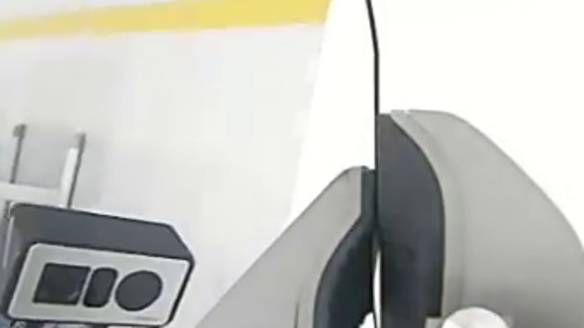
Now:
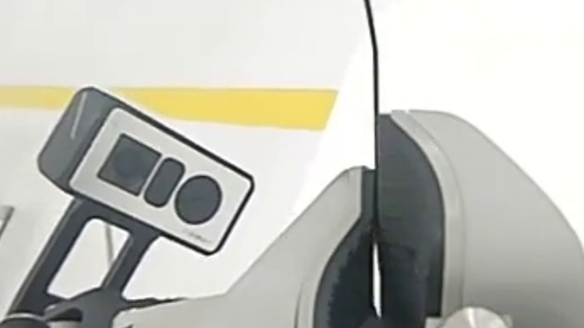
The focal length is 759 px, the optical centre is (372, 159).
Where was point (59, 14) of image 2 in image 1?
out of view
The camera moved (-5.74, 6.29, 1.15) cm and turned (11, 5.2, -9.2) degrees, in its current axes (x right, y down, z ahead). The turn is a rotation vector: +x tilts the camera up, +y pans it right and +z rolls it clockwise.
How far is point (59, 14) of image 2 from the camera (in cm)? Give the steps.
In image 1: out of view, so can't triangulate
Depth: about 305.7 cm
